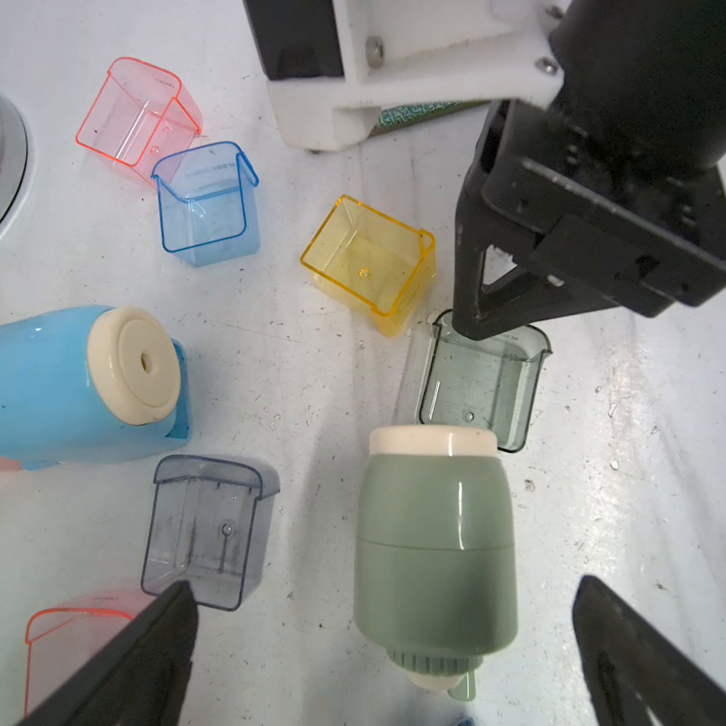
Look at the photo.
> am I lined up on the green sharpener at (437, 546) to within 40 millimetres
Yes
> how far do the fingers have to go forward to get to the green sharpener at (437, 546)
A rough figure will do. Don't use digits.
Twenty-six millimetres
